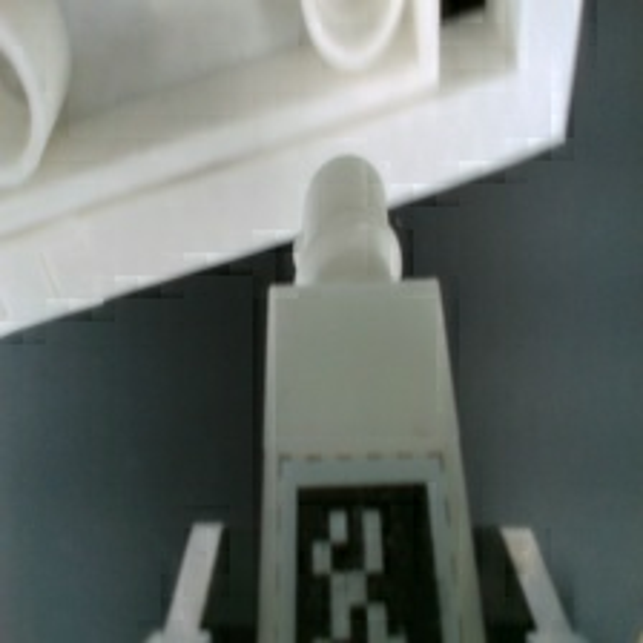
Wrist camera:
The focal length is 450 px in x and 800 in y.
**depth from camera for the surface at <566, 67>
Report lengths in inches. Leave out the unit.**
6.1

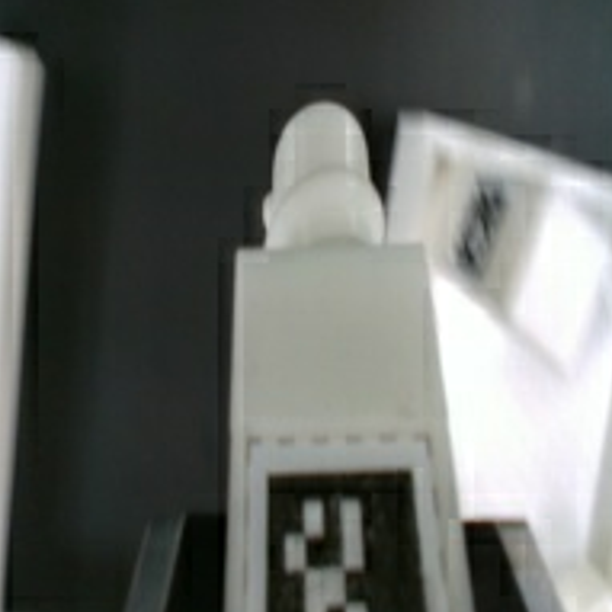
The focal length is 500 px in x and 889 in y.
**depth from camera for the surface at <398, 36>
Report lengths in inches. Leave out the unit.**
9.6

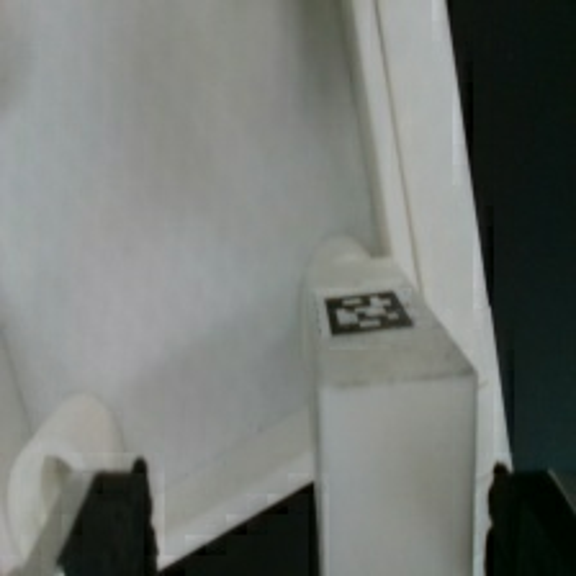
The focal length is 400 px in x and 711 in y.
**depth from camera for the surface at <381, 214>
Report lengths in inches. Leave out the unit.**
5.8

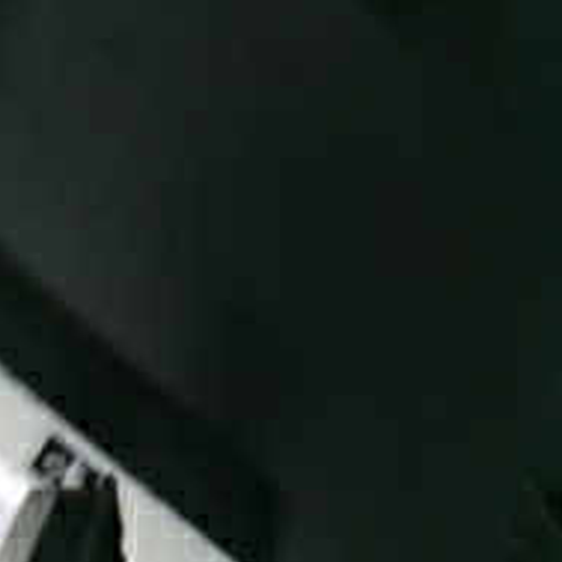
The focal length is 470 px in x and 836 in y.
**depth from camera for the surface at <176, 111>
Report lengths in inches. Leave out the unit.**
6.9

